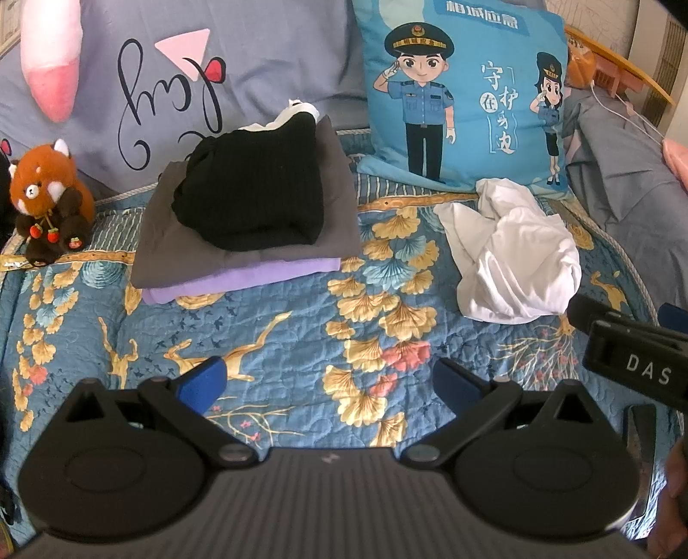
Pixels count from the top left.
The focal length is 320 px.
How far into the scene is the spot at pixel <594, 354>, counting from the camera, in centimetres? 9.4 centimetres
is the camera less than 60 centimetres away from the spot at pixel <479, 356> yes
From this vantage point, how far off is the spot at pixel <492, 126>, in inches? 15.7 inches
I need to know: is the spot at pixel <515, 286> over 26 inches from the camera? no
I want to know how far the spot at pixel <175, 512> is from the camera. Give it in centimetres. 3.9 centimetres
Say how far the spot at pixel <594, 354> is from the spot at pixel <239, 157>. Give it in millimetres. 353 millimetres
